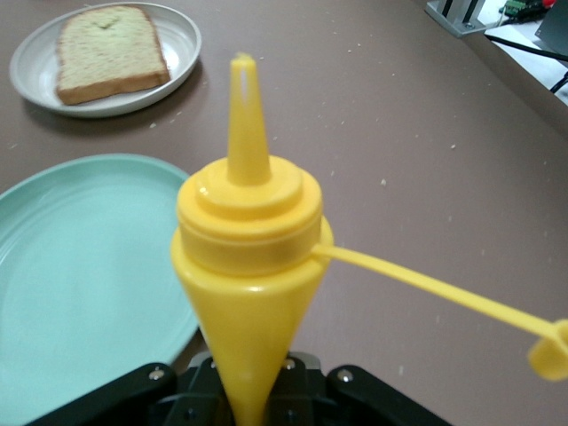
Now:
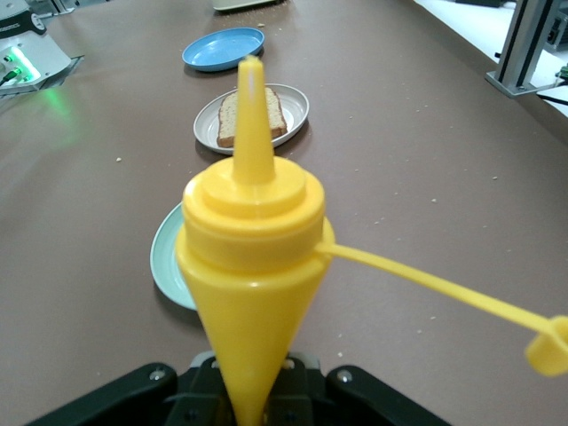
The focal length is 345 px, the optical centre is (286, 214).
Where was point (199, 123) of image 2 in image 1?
[23, 64]
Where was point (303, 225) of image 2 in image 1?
moved
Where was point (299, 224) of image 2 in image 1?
moved
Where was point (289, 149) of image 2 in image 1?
[176, 106]
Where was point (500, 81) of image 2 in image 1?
[445, 15]
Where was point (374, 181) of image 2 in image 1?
[301, 155]
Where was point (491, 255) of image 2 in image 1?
[462, 261]
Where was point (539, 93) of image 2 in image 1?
[487, 33]
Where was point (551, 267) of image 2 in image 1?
[534, 273]
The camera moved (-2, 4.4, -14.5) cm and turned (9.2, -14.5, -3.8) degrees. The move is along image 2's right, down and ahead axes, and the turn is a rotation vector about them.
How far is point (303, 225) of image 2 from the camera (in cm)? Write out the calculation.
Same point in image 1: it moved, so can't triangulate
Depth: about 7.8 cm
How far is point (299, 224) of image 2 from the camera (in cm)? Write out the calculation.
Same point in image 1: it moved, so can't triangulate
Depth: about 7.7 cm
